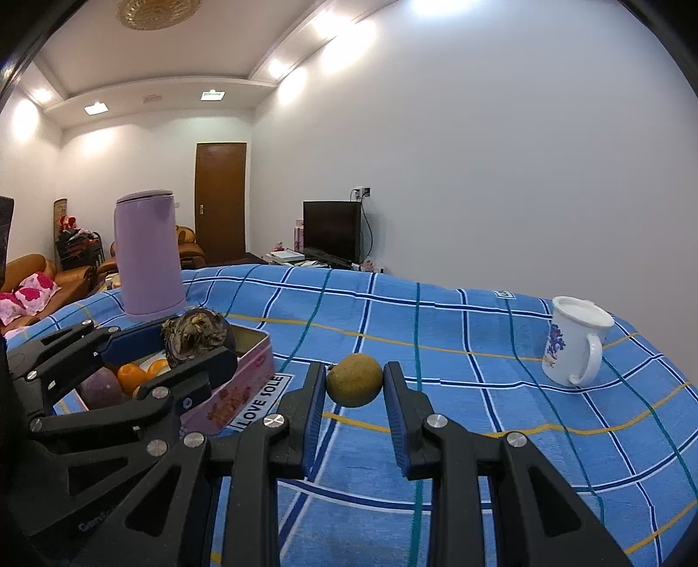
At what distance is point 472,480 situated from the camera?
0.05m

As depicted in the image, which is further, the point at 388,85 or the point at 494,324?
the point at 388,85

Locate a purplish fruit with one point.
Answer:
(100,388)

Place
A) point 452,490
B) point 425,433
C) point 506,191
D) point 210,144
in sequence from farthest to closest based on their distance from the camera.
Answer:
point 210,144
point 506,191
point 425,433
point 452,490

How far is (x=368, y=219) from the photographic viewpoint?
189.8 cm

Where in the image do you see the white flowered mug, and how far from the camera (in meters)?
(576, 349), 0.237 meters

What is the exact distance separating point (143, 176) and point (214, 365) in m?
4.61

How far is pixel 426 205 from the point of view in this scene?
1484 millimetres

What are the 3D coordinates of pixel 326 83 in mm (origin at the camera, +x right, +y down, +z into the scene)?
(-248, -2101, 1966)

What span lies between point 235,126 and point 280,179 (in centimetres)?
186.8

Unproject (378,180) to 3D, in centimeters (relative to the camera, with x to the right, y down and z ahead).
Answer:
(17.9, -84.4, 174.7)

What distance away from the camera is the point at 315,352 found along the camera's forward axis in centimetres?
33.2

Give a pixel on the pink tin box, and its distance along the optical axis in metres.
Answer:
[244,388], 0.233 metres

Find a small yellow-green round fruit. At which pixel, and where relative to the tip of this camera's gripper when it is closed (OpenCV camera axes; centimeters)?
(354,380), offset (0.0, -0.2, -1.7)

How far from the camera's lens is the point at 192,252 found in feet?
10.00

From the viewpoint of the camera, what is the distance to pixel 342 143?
6.478ft

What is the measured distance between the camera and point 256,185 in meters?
3.69

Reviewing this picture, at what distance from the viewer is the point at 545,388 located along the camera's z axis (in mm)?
249

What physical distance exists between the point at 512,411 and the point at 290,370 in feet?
0.81

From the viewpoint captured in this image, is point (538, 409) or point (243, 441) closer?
point (243, 441)

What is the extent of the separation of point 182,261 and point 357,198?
249.5cm

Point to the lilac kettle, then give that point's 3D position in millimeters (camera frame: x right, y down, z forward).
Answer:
(151, 257), at (-349, -74, 364)

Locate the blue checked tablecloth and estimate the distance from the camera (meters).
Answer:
(458, 384), 0.277 meters
